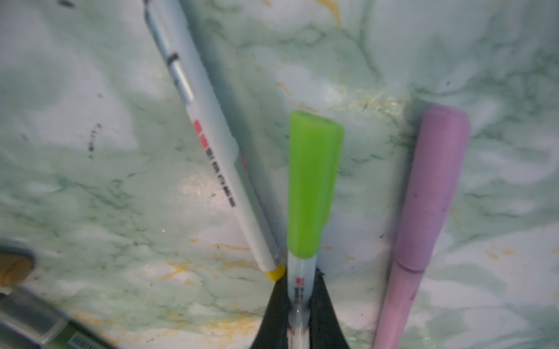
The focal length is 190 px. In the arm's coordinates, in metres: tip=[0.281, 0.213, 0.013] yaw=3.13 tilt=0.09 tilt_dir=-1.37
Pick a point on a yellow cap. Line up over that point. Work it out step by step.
Yellow cap: pixel (274, 275)
Where the gripper would land: (293, 280)
Offset right in the image ≈ -0.008 m
Offset up in the image ≈ 0.012 m
Image right, in the arm's axes = (cos(yaw), sin(yaw)) = (cos(3.13), sin(3.13)) = (-1.000, 0.012)
Image up, in the arm's axes = (-sin(yaw), cos(yaw)) = (-0.012, -1.000)
Move = offset right × image right + offset up × image up = -0.008 × (-1.000, 0.012) + 0.012 × (-0.012, -1.000) = (0.008, -0.012) m
New position = tip + move = (0.281, 0.213) + (0.008, -0.012) = (0.289, 0.201) m
Length of the move = √(0.008² + (-0.012)²) = 0.014 m
Lined up already (within 0.02 m)? 0.014 < 0.02, so yes
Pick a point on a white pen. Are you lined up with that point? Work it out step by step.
White pen: pixel (166, 18)
Where the gripper would land: (293, 280)
Offset right in the image ≈ -0.034 m
Offset up in the image ≈ 0.099 m
Image right, in the arm's axes = (cos(yaw), sin(yaw)) = (cos(3.13), sin(3.13)) = (-1.000, 0.012)
Image up, in the arm's axes = (-sin(yaw), cos(yaw)) = (-0.012, -1.000)
Move = offset right × image right + offset up × image up = -0.034 × (-1.000, 0.012) + 0.099 × (-0.012, -1.000) = (0.033, -0.099) m
New position = tip + move = (0.281, 0.213) + (0.033, -0.099) = (0.314, 0.114) m
Length of the move = √(0.033² + (-0.099)²) = 0.104 m
Lined up (within 0.02 m)? 0.104 ≥ 0.02, so no
